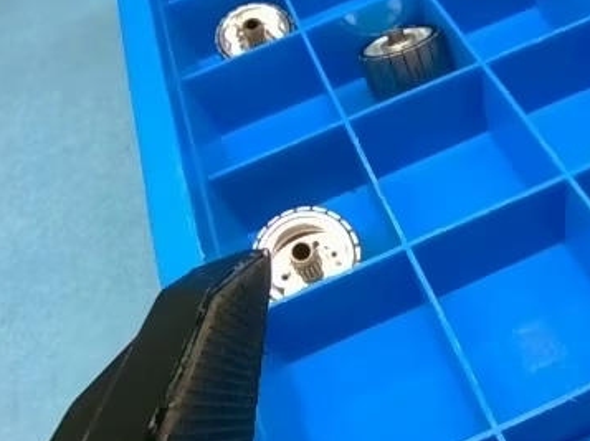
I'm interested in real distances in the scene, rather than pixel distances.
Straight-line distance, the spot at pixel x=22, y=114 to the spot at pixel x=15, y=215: 67 millimeters.
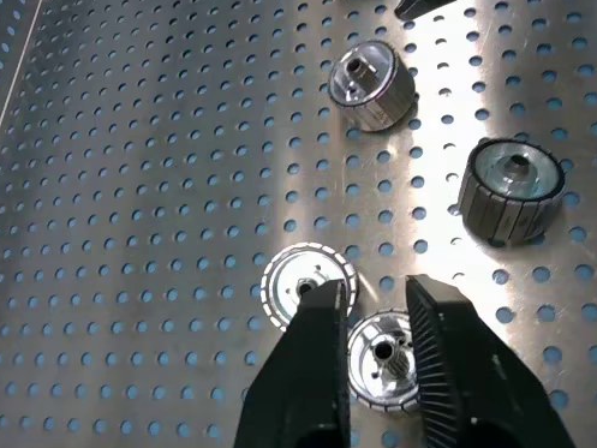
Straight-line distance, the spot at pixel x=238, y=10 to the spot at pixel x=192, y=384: 230 millimeters.
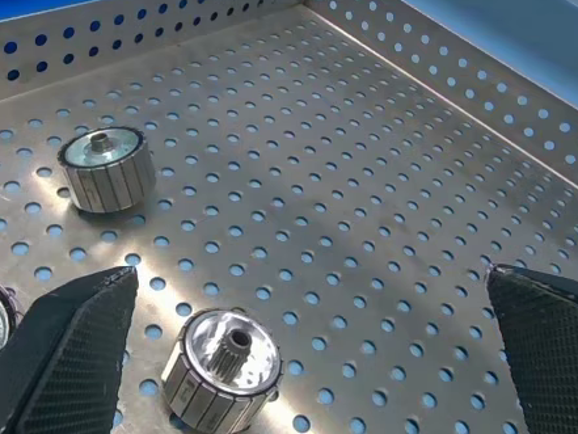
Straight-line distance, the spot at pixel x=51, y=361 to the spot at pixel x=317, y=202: 229 millimeters.
